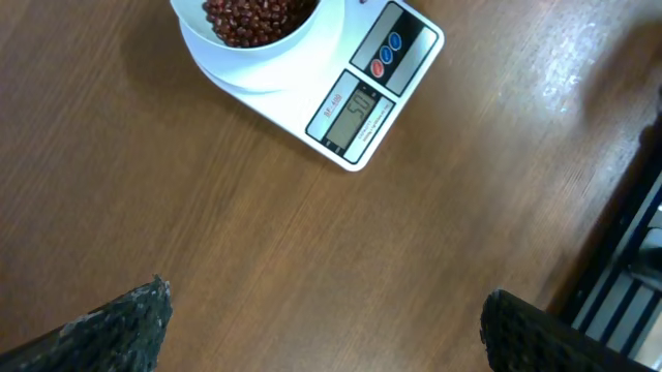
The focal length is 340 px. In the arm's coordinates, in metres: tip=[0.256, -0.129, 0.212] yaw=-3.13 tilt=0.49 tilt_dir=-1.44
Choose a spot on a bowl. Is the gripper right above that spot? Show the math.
Bowl: at (197, 25)
Spot straight below the gripper: (345, 229)
Error right in the image ~ -0.108 m
Error up in the image ~ 0.157 m
Image right, in the arm's axes = (cos(yaw), sin(yaw)) = (cos(-3.13), sin(-3.13)) = (-1.000, -0.012)
Image up, in the arm's axes = (-sin(yaw), cos(yaw)) = (0.012, -1.000)
Move = error right * image right + error up * image up = -0.108 * (-1.000, -0.012) + 0.157 * (0.012, -1.000) = (0.110, -0.156) m
Goal = tip + move = (0.256, -0.129) + (0.110, -0.156) = (0.366, -0.285) m
Length of the move = sqrt(0.110**2 + (-0.156)**2) = 0.191 m
Lined up (within 0.02 m)? 0.191 >= 0.02, so no
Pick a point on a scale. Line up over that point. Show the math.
Scale: at (332, 89)
Spot straight below the gripper: (345, 229)
Error right in the image ~ -0.012 m
Error up in the image ~ 0.126 m
Image right, in the arm's axes = (cos(yaw), sin(yaw)) = (cos(-3.13), sin(-3.13)) = (-1.000, -0.012)
Image up, in the arm's axes = (-sin(yaw), cos(yaw)) = (0.012, -1.000)
Move = error right * image right + error up * image up = -0.012 * (-1.000, -0.012) + 0.126 * (0.012, -1.000) = (0.014, -0.126) m
Goal = tip + move = (0.256, -0.129) + (0.014, -0.126) = (0.270, -0.255) m
Length of the move = sqrt(0.014**2 + (-0.126)**2) = 0.127 m
Lined up before the move (within 0.02 m)? 0.127 >= 0.02, so no
